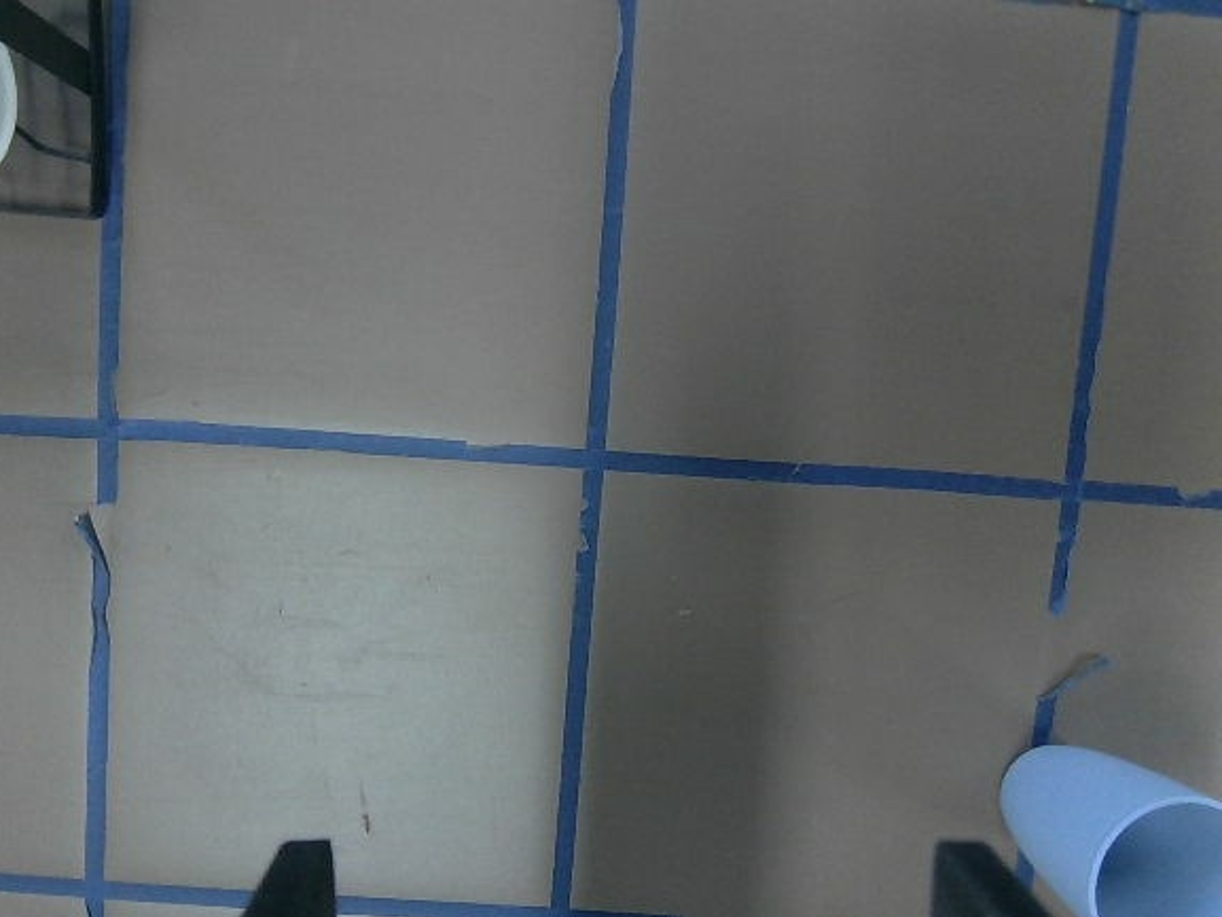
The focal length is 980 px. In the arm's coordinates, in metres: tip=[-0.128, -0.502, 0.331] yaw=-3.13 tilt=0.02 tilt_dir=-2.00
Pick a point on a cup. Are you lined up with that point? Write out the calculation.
Cup: at (1091, 814)
Going straight down, the gripper lands at: (569, 568)
Error right in the picture ≈ 0.226 m
Error up in the picture ≈ -0.101 m
Picture right, in the arm's axes = (cos(yaw), sin(yaw)) = (cos(-3.13), sin(-3.13)) = (-1.000, -0.012)
Picture up, in the arm's axes = (-sin(yaw), cos(yaw)) = (0.012, -1.000)
Move = error right * picture right + error up * picture up = 0.226 * (-1.000, -0.012) + (-0.101) * (0.012, -1.000) = (-0.227, 0.098) m
New position = tip + move = (-0.128, -0.502) + (-0.227, 0.098) = (-0.355, -0.404) m
Distance to move = sqrt((-0.227)^2 + 0.098^2) = 0.247 m
Lined up (within 0.02 m)? 0.247 >= 0.02, so no
